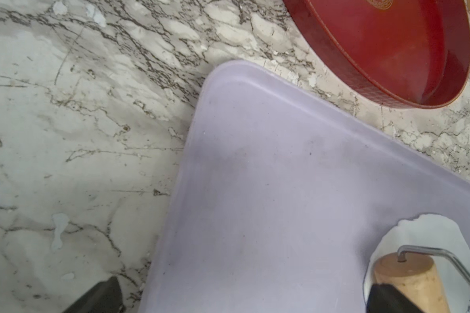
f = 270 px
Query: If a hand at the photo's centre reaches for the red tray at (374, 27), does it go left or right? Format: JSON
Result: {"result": "right"}
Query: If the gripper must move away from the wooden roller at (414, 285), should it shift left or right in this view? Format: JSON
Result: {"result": "left"}
